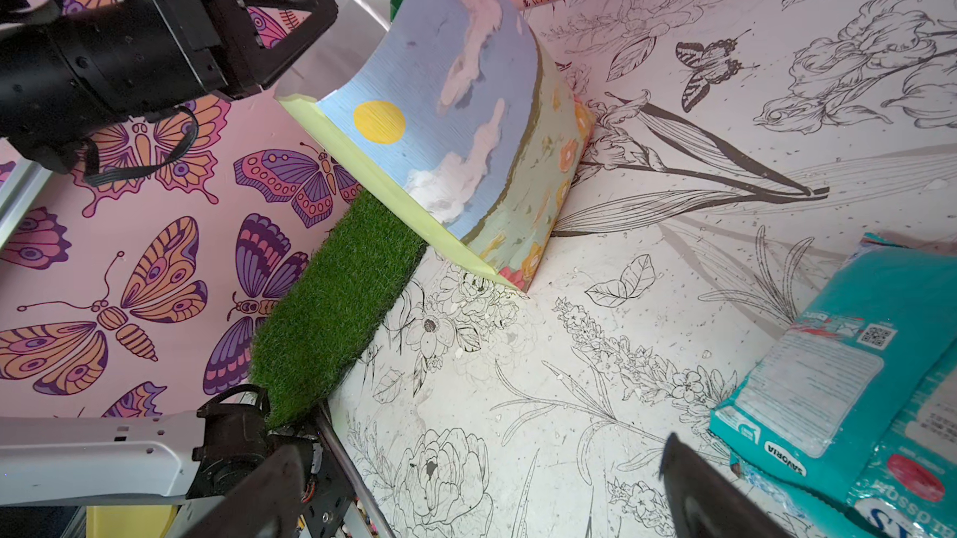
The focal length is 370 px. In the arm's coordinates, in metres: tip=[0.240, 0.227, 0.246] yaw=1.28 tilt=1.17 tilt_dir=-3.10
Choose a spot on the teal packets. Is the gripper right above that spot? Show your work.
Teal packets: at (871, 347)
Going straight down, the gripper lands at: (683, 499)
Error right in the image ~ 0.119 m
Error up in the image ~ 0.057 m
Image right, in the arm's axes = (cos(yaw), sin(yaw)) = (cos(1.28), sin(1.28)) = (0.287, 0.958)
Image up, in the arm's axes = (-sin(yaw), cos(yaw)) = (-0.958, 0.287)
Move = error right * image right + error up * image up = 0.119 * (0.287, 0.958) + 0.057 * (-0.958, 0.287) = (-0.020, 0.130) m
Target = tip + move = (0.240, 0.227) + (-0.020, 0.130) = (0.220, 0.357) m
Length of the move = sqrt((-0.020)**2 + 0.130**2) = 0.132 m
Lined up (within 0.02 m)? 0.132 >= 0.02, so no
